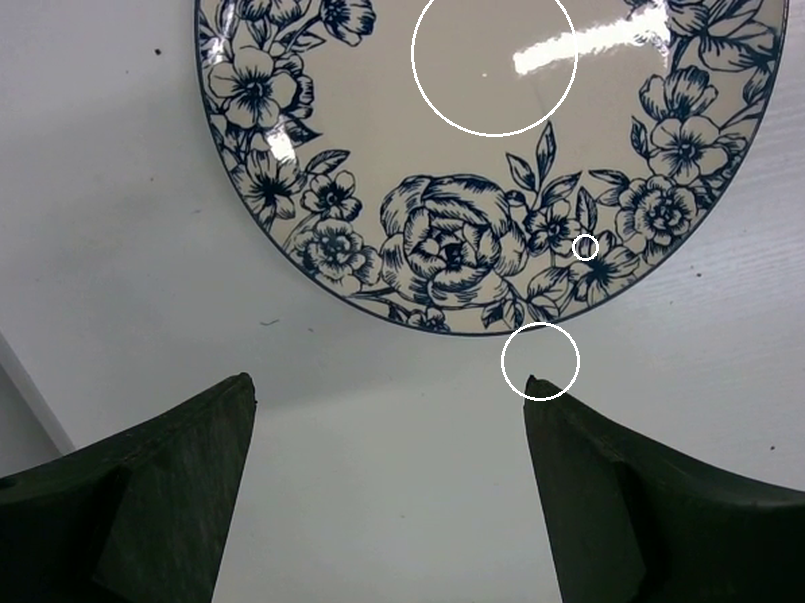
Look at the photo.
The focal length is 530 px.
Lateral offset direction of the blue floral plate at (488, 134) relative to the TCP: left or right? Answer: right
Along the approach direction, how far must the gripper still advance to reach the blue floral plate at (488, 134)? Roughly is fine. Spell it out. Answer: one hundred twenty-three millimetres
